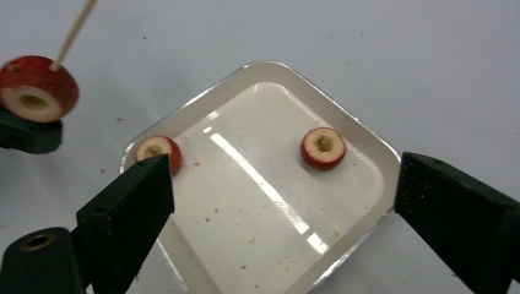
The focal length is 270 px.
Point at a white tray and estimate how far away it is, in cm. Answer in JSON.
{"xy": [274, 218], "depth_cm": 17.2}
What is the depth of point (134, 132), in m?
0.218
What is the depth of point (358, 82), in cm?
22.2
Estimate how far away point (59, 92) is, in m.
0.122
